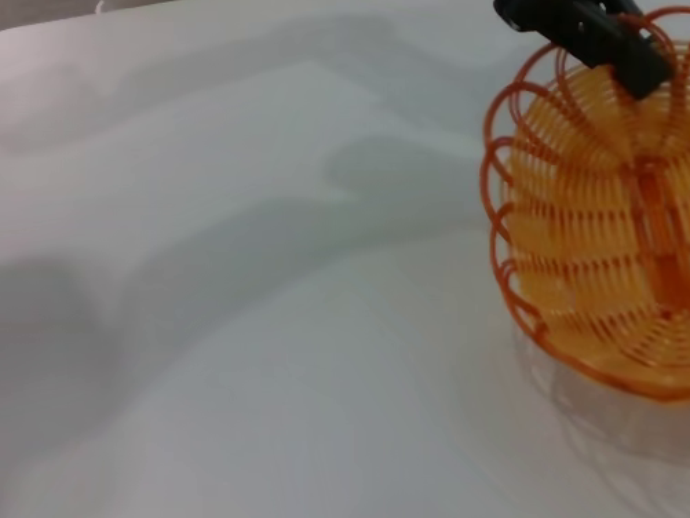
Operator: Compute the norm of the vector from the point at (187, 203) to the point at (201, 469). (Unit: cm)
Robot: 18.5 centimeters.
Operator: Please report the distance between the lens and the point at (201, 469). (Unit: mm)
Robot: 312 millimeters.
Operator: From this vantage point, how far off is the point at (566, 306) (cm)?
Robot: 34.2 centimeters.
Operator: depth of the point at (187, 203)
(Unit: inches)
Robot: 18.1 inches.
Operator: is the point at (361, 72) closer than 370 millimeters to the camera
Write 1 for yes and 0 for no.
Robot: 0
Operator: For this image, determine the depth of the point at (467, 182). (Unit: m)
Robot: 0.449 meters.
